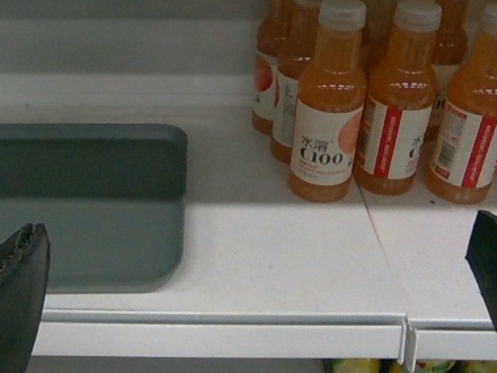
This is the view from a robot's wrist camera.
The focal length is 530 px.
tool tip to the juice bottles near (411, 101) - 0.42 meters.
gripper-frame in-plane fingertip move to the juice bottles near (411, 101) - 0.17 meters right and 0.16 meters down.
